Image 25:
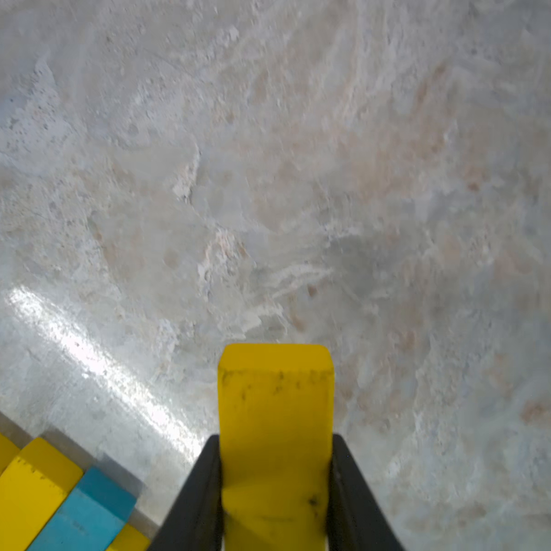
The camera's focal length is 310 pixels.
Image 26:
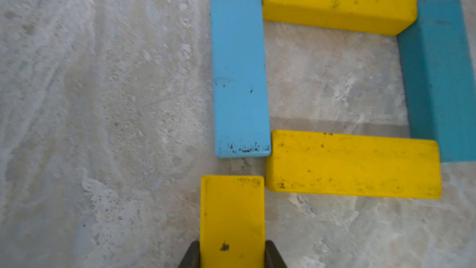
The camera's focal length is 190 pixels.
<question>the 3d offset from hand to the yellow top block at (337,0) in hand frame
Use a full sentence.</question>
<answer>Reaching the yellow top block at (337,0) means the fingers travel 0.059 m to the right, 0.106 m up and 0.067 m forward.</answer>
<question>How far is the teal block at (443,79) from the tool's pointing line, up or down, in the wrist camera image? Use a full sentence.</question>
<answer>The up/down move of the end effector in its own frame that lines it up with the teal block at (443,79) is 0.068 m up.</answer>
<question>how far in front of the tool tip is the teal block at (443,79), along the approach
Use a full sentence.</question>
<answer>The axial distance from the jaws to the teal block at (443,79) is 0.048 m.</answer>
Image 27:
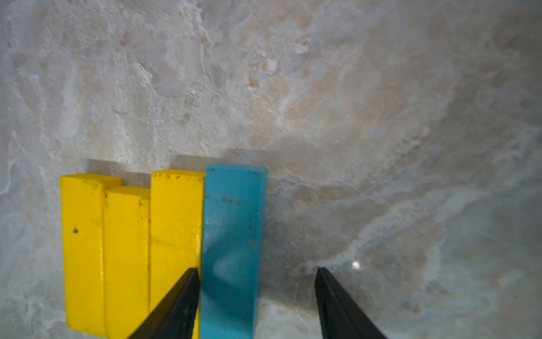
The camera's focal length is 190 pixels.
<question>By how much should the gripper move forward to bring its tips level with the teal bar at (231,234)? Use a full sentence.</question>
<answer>The teal bar at (231,234) lies ahead of the gripper tips, along the gripper axis, by 0.008 m.</answer>
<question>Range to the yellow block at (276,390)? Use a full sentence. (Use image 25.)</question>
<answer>The yellow block at (276,390) has a depth from the camera of 0.080 m.</answer>
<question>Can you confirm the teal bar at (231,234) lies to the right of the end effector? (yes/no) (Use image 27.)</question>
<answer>no</answer>
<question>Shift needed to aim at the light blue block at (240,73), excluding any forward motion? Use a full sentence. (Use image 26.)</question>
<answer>Centering the claw on the light blue block at (240,73) means moving it 0.004 m to the right and 0.072 m up.</answer>
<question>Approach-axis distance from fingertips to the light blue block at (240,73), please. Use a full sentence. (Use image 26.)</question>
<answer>The approach-axis offset between the TCP and the light blue block at (240,73) is 0.042 m.</answer>
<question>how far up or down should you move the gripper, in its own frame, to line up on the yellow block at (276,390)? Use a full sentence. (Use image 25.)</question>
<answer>The end-effector-frame vertical offset from the gripper line to the yellow block at (276,390) comes out to 0.028 m up.</answer>
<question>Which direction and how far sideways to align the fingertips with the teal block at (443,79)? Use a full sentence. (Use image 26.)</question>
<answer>Measured left/right from the fingertips, the teal block at (443,79) sits 0.119 m to the right.</answer>
